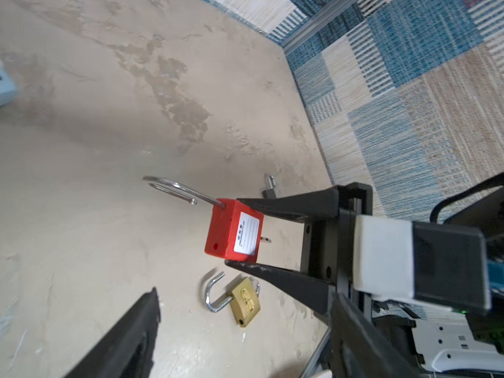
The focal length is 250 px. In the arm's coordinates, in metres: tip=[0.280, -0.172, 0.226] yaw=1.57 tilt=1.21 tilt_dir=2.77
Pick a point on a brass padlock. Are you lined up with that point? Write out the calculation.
Brass padlock: at (241, 296)
Going straight down, the gripper lands at: (73, 330)
Error right in the picture ≈ 0.192 m
Error up in the picture ≈ 0.040 m
Picture right, in the arm's axes = (cos(yaw), sin(yaw)) = (cos(1.57), sin(1.57)) = (0.001, 1.000)
Picture up, in the arm's axes = (-sin(yaw), cos(yaw)) = (-1.000, 0.001)
Move = error right · picture right + error up · picture up = 0.192 · (0.001, 1.000) + 0.040 · (-1.000, 0.001) = (-0.040, 0.192) m
New position = tip + move = (0.280, -0.172) + (-0.040, 0.192) = (0.240, 0.020) m
Length of the move = √((-0.040)² + 0.192²) = 0.196 m
Lined up (within 0.02 m)? 0.196 ≥ 0.02, so no
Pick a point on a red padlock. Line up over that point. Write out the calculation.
Red padlock: at (237, 220)
Going straight down, the gripper lands at: (73, 330)
Error right in the picture ≈ 0.039 m
Error up in the picture ≈ 0.058 m
Picture right, in the arm's axes = (cos(yaw), sin(yaw)) = (cos(1.57), sin(1.57)) = (0.001, 1.000)
Picture up, in the arm's axes = (-sin(yaw), cos(yaw)) = (-1.000, 0.001)
Move = error right · picture right + error up · picture up = 0.039 · (0.001, 1.000) + 0.058 · (-1.000, 0.001) = (-0.058, 0.039) m
New position = tip + move = (0.280, -0.172) + (-0.058, 0.039) = (0.222, -0.133) m
Length of the move = √((-0.058)² + 0.039²) = 0.070 m
Lined up already (within 0.02 m)? 0.070 ≥ 0.02, so no
